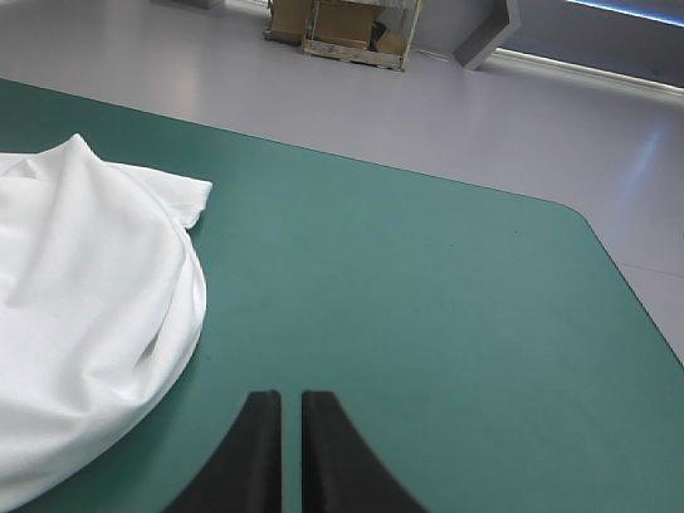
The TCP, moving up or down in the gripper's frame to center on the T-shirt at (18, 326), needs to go 81 mm down.
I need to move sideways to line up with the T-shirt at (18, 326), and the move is 150 mm to the left.
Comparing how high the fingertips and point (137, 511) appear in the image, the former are higher.
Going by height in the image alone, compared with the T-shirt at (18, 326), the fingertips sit lower.
